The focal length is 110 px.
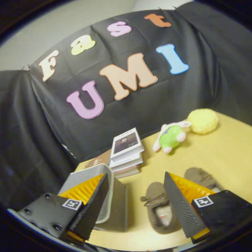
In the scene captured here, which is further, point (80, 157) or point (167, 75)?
point (80, 157)

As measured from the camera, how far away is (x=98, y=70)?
83.2 cm

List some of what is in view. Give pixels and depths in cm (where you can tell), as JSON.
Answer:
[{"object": "round fluffy yellow ball", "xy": [203, 121], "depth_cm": 48.3}, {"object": "brown flat book", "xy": [98, 160], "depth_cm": 70.7}, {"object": "black cloth wall", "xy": [16, 140]}, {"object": "grey fabric storage box", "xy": [114, 196]}]

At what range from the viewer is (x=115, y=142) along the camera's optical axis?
739mm

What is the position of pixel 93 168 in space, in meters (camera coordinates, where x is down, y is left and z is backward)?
(0.181, 0.123, -0.390)

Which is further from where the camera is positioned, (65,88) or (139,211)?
(65,88)

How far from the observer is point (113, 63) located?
31.35 inches

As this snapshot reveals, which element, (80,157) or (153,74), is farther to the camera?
(80,157)

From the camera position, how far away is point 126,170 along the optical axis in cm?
50.1

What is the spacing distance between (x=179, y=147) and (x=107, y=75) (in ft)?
2.60

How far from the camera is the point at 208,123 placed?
45.6 cm

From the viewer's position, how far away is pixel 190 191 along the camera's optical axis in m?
0.08

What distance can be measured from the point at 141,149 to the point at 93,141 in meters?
0.63

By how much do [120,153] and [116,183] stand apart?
0.644 ft

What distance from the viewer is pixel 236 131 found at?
0.36m

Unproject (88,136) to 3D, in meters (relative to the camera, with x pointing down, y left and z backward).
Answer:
(0.115, 0.353, -1.039)

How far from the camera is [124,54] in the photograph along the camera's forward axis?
756 millimetres

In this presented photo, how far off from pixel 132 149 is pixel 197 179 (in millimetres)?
348
